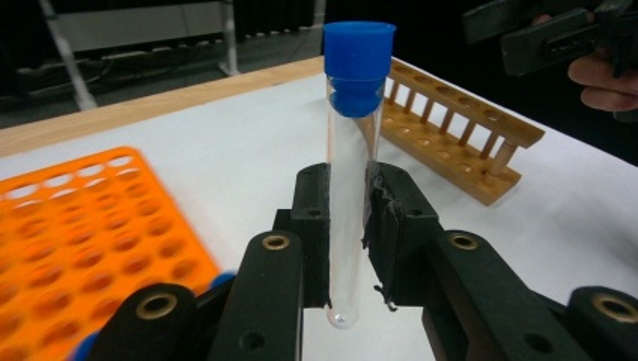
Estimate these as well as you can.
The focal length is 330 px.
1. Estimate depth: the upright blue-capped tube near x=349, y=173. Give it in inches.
~3.2 inches
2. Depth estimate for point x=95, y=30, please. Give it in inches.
~55.9 inches
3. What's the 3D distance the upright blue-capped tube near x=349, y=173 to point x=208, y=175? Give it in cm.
~29.2 centimeters
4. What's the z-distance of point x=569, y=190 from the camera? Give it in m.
~0.388 meters
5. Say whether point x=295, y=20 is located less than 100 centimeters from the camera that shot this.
no
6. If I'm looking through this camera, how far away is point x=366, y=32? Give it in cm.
~6.1 centimeters
